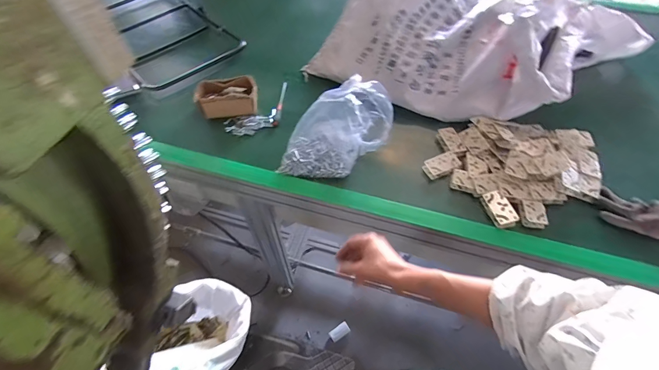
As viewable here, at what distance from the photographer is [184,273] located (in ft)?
5.004

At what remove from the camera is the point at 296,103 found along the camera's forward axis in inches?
35.78

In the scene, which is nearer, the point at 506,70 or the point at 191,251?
the point at 506,70

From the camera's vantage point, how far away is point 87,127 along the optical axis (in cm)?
16.3

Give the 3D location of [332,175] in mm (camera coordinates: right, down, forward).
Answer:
(6, -22, 765)

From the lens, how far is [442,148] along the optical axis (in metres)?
0.825

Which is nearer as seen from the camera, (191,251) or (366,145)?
(366,145)

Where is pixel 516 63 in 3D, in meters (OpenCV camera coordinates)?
(0.454, -0.297, 0.828)

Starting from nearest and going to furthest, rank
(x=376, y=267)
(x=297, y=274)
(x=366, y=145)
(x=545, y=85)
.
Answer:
(x=376, y=267)
(x=366, y=145)
(x=545, y=85)
(x=297, y=274)

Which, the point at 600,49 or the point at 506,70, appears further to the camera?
the point at 600,49

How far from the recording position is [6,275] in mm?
141

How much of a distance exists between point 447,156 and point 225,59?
2.363 ft

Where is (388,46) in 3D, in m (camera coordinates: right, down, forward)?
(0.153, -0.357, 0.879)

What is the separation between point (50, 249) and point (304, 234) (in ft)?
4.139

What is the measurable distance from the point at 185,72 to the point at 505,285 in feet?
3.256

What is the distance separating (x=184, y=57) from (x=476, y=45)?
850 millimetres

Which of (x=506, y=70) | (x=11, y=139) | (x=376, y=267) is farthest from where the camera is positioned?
(x=506, y=70)

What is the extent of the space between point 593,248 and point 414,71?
1.813 feet

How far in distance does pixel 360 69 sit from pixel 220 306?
68.4cm

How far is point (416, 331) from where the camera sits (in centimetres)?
131.3

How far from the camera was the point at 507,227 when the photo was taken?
690 mm

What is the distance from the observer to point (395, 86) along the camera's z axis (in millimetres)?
882

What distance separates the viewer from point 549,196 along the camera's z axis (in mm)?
719
